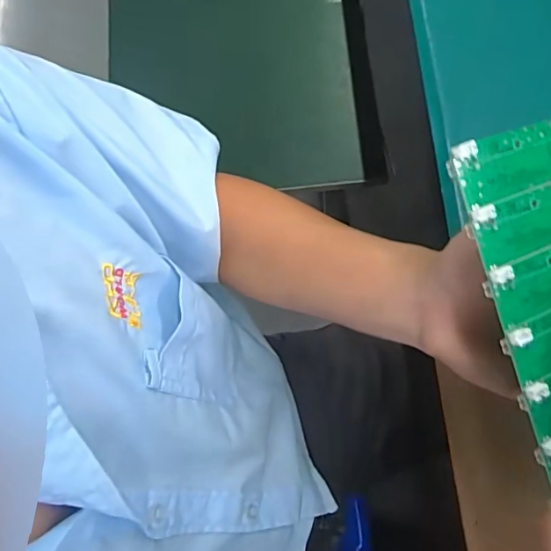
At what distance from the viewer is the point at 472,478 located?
1.104 feet

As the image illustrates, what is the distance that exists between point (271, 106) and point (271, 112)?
0.036ft

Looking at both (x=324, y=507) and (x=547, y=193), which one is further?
(x=324, y=507)

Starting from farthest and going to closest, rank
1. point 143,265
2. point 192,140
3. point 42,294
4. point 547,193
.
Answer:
point 192,140 → point 143,265 → point 42,294 → point 547,193

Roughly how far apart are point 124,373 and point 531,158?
0.784ft

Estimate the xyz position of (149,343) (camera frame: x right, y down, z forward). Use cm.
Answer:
(-7.4, 4.1, 31.4)

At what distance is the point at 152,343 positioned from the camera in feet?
1.036

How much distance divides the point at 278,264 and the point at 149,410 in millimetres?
133

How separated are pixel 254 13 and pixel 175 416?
0.717 m

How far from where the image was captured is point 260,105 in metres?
0.789

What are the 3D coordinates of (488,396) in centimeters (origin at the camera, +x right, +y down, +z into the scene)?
(15.6, 8.9, 34.8)

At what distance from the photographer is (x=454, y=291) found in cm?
26.6

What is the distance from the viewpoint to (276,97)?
0.791 meters

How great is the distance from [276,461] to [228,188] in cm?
23.4

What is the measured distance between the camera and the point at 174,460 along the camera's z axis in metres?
0.340

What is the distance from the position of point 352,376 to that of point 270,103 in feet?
1.506

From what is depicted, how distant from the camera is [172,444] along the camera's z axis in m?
0.332

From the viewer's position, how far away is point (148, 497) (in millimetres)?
330

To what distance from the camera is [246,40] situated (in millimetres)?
825

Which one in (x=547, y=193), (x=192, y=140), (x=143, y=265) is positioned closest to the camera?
(x=547, y=193)

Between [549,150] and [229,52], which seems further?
[229,52]

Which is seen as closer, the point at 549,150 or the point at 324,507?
the point at 549,150

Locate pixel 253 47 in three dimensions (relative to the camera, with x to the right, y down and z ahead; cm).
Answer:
(-3.1, -35.9, 81.8)
